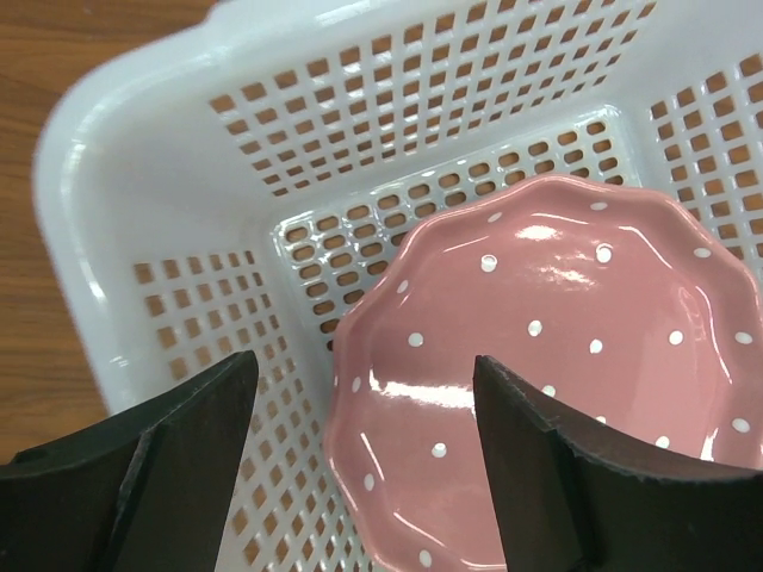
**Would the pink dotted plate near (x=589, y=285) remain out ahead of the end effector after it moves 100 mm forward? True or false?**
False

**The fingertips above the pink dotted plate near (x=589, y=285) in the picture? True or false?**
False

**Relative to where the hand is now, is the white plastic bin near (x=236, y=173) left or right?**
Left

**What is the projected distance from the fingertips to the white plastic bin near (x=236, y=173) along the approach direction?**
2.7 in

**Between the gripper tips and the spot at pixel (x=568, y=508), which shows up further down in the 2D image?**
The spot at pixel (x=568, y=508)

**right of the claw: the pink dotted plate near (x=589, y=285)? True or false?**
True

